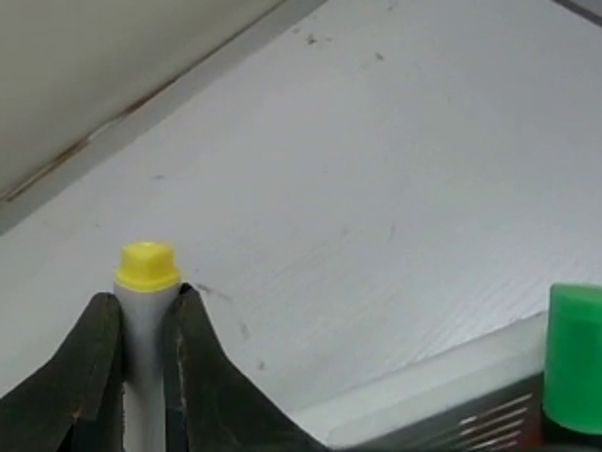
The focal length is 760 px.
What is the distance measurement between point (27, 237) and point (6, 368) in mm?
83

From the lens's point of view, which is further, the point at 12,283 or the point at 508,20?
the point at 508,20

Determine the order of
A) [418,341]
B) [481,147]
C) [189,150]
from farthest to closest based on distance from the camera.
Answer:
[189,150] → [481,147] → [418,341]

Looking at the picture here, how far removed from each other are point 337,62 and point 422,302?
0.167m

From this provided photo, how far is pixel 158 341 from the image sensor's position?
0.113m

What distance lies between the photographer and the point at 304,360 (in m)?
0.368

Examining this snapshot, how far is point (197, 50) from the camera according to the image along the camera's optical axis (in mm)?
503

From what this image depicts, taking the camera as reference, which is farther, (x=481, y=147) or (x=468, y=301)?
(x=481, y=147)

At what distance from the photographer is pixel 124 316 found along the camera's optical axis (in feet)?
0.415

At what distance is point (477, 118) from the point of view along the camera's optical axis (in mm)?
427

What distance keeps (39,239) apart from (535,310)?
0.884 feet

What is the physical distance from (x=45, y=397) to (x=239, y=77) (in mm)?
402

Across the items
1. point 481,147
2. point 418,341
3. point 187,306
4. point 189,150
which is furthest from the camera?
point 189,150

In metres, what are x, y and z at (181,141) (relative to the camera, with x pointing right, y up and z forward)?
(-0.072, 0.051, 0.454)

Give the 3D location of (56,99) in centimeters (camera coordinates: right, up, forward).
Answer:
(-15.0, 7.9, 45.3)

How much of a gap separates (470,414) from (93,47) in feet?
1.074

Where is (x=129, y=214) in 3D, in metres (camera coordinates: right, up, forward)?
(-0.099, 0.007, 0.431)

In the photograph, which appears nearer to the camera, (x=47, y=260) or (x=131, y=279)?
(x=131, y=279)

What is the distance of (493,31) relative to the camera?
17.98 inches

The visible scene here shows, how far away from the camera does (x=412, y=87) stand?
0.446 meters

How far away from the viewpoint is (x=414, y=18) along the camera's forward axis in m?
0.473

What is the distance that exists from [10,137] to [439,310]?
0.270 meters

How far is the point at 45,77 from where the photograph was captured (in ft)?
1.437
